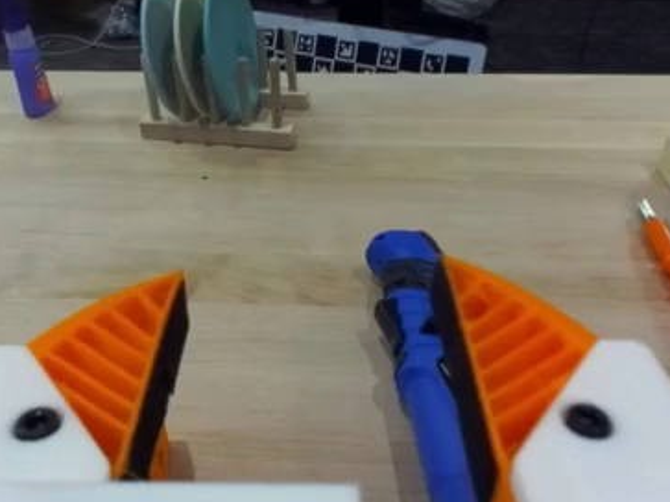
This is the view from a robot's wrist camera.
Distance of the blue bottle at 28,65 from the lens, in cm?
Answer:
~54.6 cm
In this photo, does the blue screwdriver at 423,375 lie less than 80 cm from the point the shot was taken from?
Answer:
yes
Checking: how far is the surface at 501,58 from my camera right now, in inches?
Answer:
~86.8 in
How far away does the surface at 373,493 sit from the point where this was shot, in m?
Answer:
~0.312 m
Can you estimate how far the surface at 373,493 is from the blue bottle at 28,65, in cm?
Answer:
~44.8 cm
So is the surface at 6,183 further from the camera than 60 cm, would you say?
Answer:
no
